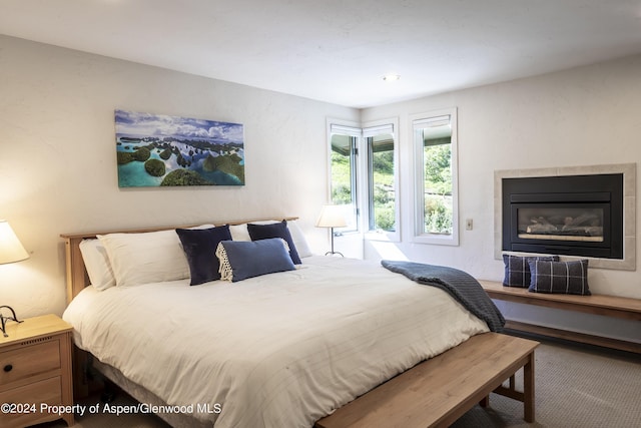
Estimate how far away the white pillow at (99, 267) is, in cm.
298.4
